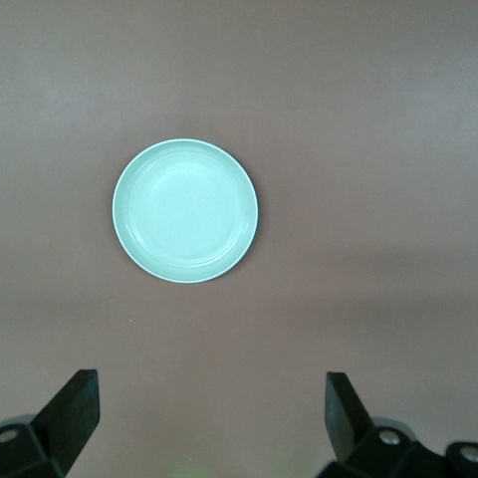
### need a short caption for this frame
Mint plate on a plain surface

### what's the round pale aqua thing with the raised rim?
It's a plate.

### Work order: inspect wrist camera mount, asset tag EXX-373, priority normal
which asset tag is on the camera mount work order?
EXX-373

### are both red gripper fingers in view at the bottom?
Both fingers are in view at the bottom, but they're black, not red.

### Looking at the wrist feed, should the fingers be moved up or down to point at the green plate at pixel [186, 209]?
Nudge it up.

### Do you need to move left to be aligned with the green plate at pixel [186, 209]? (yes/no)
yes

